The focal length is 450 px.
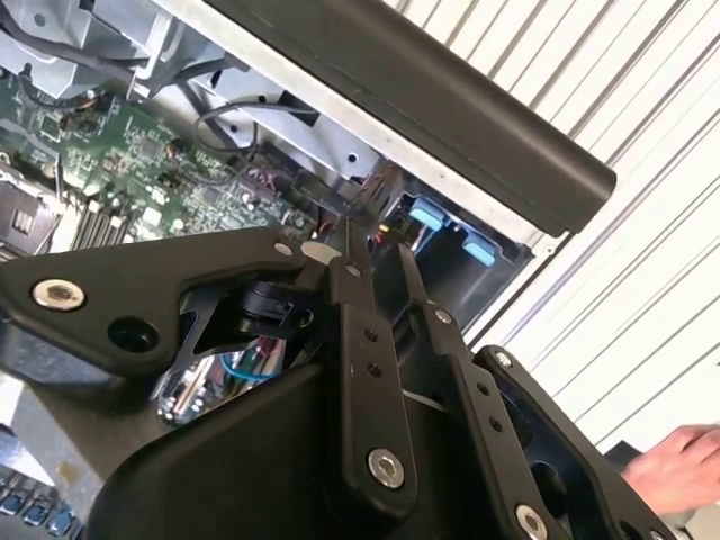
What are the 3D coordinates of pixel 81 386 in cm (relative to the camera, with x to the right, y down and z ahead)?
(-4.2, 1.8, 6.7)

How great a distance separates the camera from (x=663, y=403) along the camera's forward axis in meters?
0.426

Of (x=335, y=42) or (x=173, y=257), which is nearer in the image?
(x=173, y=257)

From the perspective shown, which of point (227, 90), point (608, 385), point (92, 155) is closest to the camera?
point (227, 90)

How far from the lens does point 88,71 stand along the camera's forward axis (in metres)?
0.266

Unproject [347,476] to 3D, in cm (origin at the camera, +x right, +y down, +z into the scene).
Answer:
(-0.2, 2.9, 6.2)

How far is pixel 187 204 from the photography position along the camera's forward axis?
0.371 meters

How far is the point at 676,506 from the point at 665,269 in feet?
1.379

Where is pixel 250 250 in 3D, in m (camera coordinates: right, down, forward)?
(-0.026, -0.004, 0.109)

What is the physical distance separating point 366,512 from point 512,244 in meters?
0.178

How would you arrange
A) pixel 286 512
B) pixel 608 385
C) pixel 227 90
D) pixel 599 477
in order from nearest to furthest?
pixel 286 512 < pixel 599 477 < pixel 227 90 < pixel 608 385

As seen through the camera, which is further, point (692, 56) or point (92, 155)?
point (92, 155)

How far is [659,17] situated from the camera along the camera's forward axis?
0.295 m

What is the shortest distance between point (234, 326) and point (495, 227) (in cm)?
13.6

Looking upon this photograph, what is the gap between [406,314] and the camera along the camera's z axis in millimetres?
135

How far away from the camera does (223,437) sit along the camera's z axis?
66mm

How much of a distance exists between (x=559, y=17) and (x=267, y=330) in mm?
309

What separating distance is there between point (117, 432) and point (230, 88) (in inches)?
9.15

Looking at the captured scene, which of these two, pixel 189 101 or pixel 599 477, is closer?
pixel 599 477

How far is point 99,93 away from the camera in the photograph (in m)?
0.342

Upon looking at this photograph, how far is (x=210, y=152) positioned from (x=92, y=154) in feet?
0.325

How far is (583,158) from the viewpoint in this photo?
0.191m

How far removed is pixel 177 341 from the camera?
0.244ft
